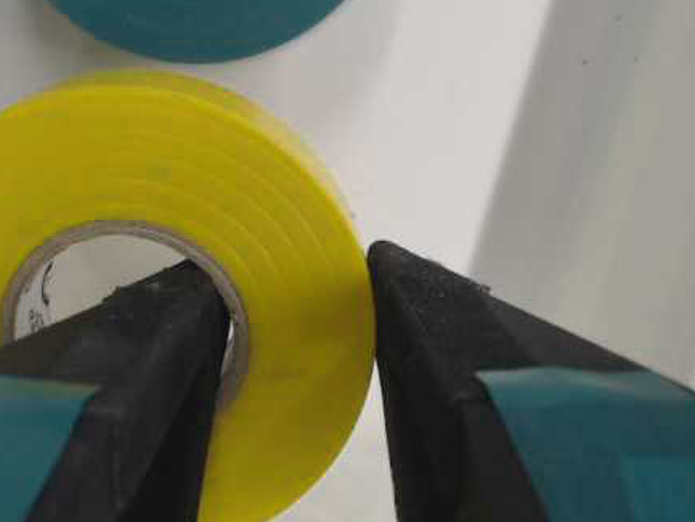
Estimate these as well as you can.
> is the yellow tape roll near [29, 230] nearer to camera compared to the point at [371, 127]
yep
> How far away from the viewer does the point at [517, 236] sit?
20.5 cm
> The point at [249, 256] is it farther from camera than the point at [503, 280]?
nope
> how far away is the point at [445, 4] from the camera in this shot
19.6 cm
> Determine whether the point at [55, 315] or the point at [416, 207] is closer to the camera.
the point at [55, 315]
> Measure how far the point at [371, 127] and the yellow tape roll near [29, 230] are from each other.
9.3 cm
